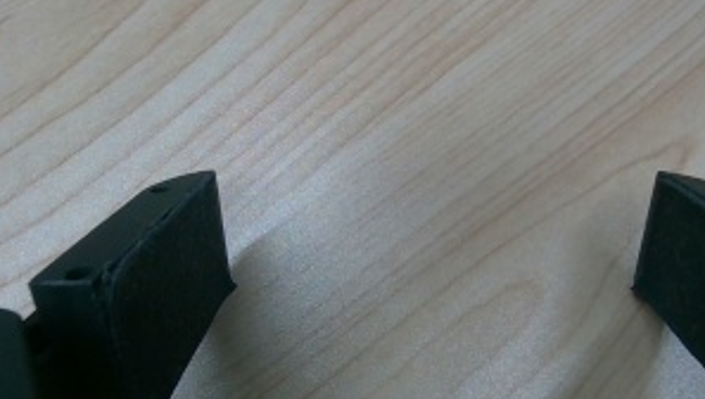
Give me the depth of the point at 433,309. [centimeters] 10.2 cm
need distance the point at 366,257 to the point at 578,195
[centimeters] 4.9 cm
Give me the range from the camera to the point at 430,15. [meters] 0.135 m
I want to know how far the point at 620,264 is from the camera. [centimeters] 10.2 cm
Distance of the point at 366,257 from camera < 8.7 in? Yes
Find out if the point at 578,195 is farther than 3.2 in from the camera Yes
